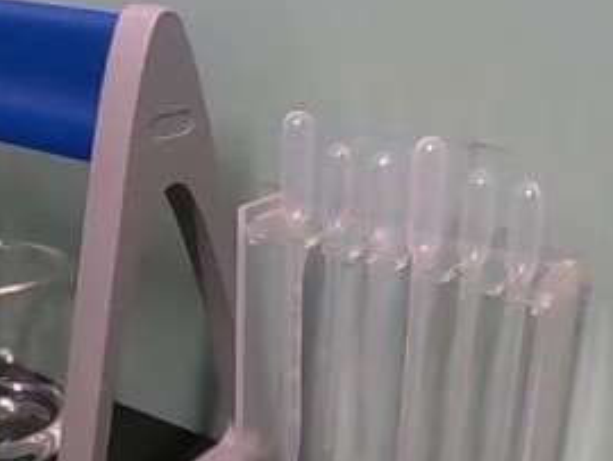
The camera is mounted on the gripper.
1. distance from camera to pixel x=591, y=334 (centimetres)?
41.1
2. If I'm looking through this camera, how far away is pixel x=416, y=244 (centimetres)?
39.1
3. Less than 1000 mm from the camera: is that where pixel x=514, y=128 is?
Yep
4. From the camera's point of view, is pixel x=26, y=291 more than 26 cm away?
Yep
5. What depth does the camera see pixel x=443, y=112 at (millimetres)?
429
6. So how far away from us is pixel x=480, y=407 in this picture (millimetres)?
450
